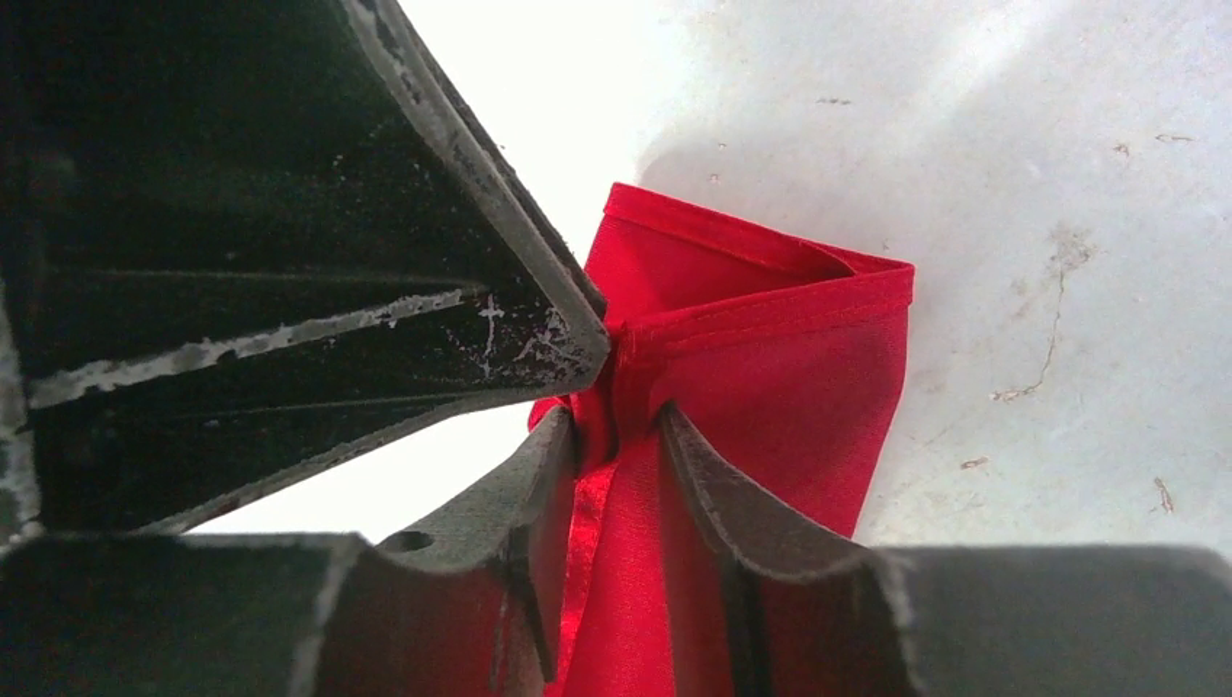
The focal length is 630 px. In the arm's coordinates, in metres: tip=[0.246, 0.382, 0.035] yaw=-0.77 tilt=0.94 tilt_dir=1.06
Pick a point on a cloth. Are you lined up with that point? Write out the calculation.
Cloth: at (754, 320)
Where the gripper would land if it went straight down: (614, 419)
Error right in the image ≈ 0.034 m
Error up in the image ≈ 0.023 m
Image right, in the arm's axes = (cos(yaw), sin(yaw)) = (cos(-0.77), sin(-0.77)) = (0.718, -0.696)
Image up, in the arm's axes = (-sin(yaw), cos(yaw)) = (0.696, 0.718)
Move = error right × image right + error up × image up = 0.034 × (0.718, -0.696) + 0.023 × (0.696, 0.718) = (0.040, -0.007) m
New position = tip + move = (0.246, 0.382) + (0.040, -0.007) = (0.286, 0.375) m
Distance to move = √(0.040² + (-0.007)²) = 0.041 m
Lined up (within 0.02 m)? 0.041 ≥ 0.02, so no
